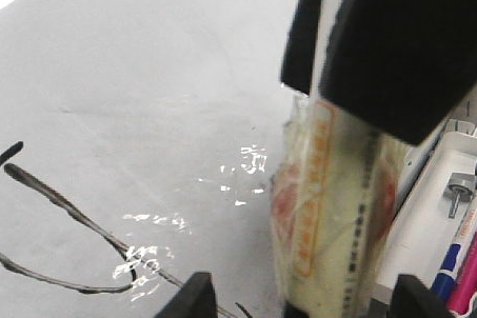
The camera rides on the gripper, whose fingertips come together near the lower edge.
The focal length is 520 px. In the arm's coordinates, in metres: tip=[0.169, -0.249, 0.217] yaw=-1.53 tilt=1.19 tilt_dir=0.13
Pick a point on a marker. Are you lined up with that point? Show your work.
Marker: pixel (444, 280)
Spot straight below the gripper: (300, 309)
Gap right in the picture ≈ 0.068 m
Gap up in the picture ≈ 0.182 m
Picture right, in the arm's axes = (cos(yaw), sin(yaw)) = (cos(-1.53), sin(-1.53)) = (0.041, -0.999)
Picture up, in the arm's axes = (-sin(yaw), cos(yaw)) = (0.999, 0.041)
Move = gap right · picture right + gap up · picture up = 0.068 · (0.041, -0.999) + 0.182 · (0.999, 0.041) = (0.185, -0.060) m
Goal = tip + move = (0.169, -0.249) + (0.185, -0.060) = (0.354, -0.309) m
Distance to move = √(0.185² + (-0.060)²) = 0.194 m
Lined up (within 0.02 m)? 0.194 ≥ 0.02, so no
